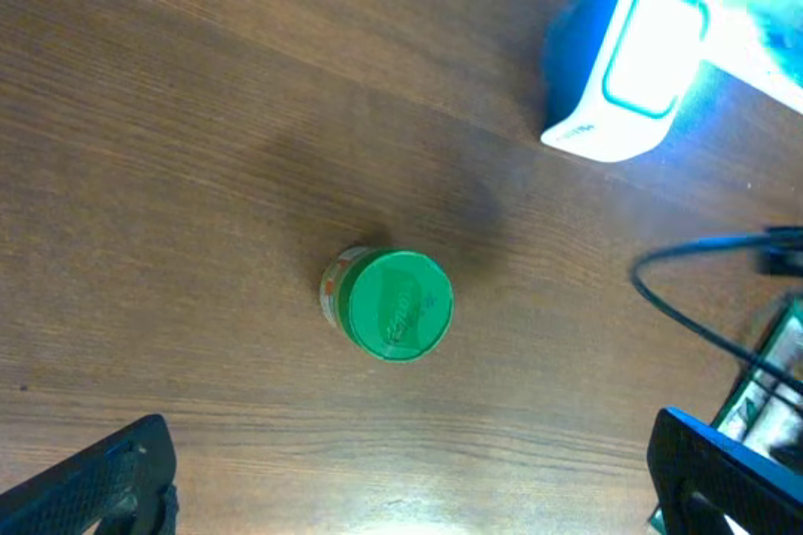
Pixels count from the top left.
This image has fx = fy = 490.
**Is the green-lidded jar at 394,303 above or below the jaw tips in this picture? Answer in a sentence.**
In the picture, the green-lidded jar at 394,303 is above the jaw tips.

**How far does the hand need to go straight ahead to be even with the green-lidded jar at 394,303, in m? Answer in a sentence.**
The approach-axis offset between the TCP and the green-lidded jar at 394,303 is 0.171 metres.

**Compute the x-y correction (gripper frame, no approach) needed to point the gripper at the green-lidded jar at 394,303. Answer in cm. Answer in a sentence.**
To center the green-lidded jar at 394,303 on the tool axis, the gripper moves 1.2 centimetres left and 6.9 centimetres down.

